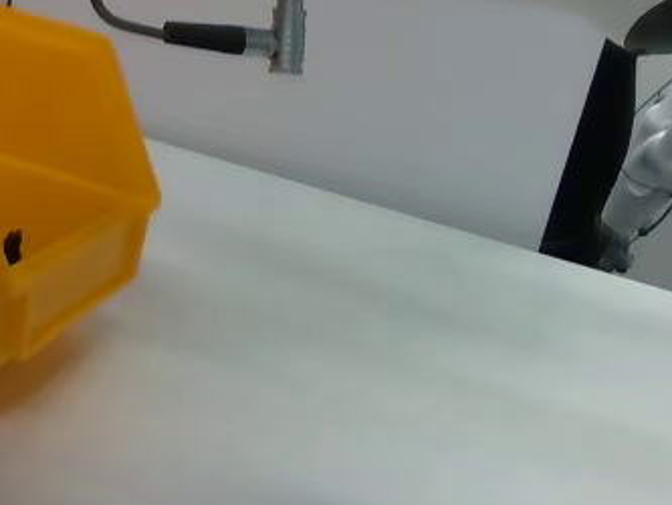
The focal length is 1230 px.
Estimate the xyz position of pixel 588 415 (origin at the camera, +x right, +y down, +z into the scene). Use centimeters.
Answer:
(11.6, 7.5, 56.5)

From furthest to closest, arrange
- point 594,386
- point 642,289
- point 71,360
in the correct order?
1. point 642,289
2. point 594,386
3. point 71,360

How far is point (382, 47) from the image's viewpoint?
82.3 centimetres

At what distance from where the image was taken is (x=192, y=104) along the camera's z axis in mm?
857

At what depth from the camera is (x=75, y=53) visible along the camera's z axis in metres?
0.50

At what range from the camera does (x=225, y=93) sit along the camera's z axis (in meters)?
0.85

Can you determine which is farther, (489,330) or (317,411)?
(489,330)

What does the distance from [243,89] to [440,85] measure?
0.14 meters

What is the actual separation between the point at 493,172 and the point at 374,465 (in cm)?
40.1

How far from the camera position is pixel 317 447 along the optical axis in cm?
47.1

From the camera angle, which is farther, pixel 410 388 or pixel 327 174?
pixel 327 174

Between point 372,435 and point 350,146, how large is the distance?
1.247 ft

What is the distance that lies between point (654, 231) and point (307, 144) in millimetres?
1443

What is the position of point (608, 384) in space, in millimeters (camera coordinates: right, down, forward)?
(134, 65, 608)

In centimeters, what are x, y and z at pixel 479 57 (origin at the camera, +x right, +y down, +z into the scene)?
(9.3, -12.7, 81.4)

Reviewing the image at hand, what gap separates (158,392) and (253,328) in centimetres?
9.5

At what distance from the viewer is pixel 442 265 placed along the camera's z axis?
2.403 feet

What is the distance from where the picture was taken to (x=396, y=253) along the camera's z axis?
0.73 meters

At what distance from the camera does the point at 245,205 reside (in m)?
0.76

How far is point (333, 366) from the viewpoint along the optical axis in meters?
0.55

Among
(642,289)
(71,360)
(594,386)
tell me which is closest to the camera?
(71,360)

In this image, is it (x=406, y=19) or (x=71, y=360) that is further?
(x=406, y=19)

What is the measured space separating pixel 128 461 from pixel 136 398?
0.05 meters
